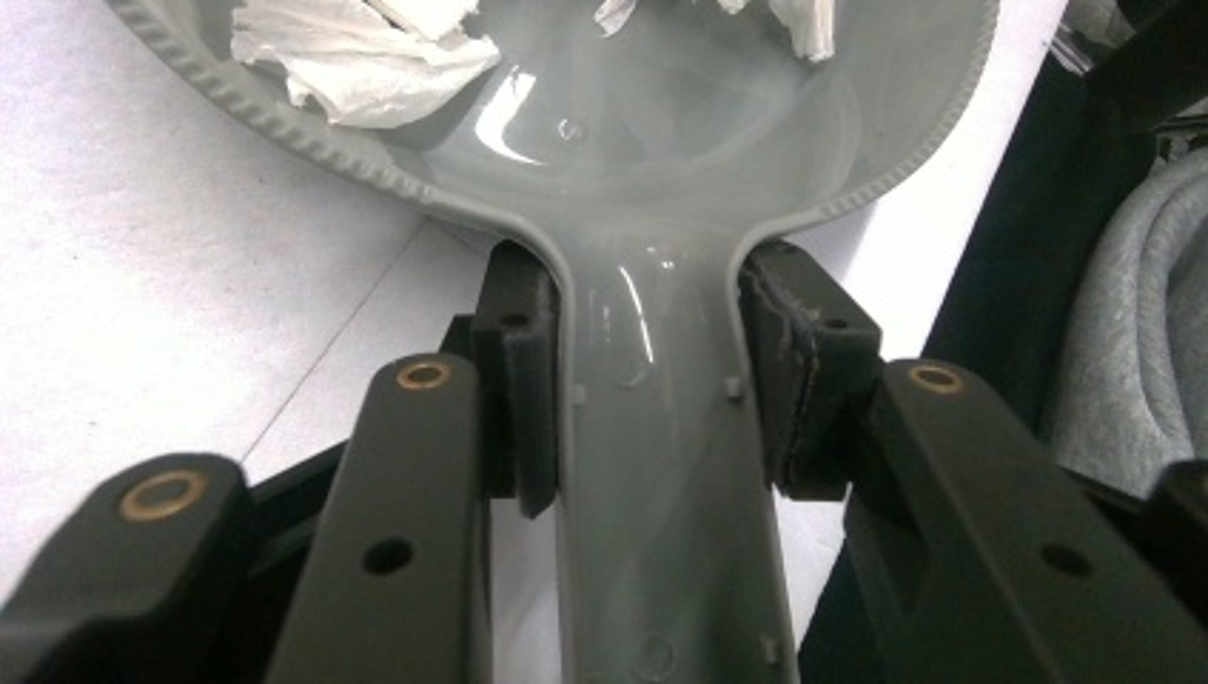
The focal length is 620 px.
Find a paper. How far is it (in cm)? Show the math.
Location: (380, 75)
Opposite edges: (283, 64), (494, 64)
Size in pixels = 494 - 283 = 211 px
True size ≈ 3.5 cm
Depth = focal length * true size / size in pixels = 620 * 3.5 / 211 = 10.3 cm
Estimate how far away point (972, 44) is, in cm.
11.5
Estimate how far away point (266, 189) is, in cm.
10.6
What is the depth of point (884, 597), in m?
0.07
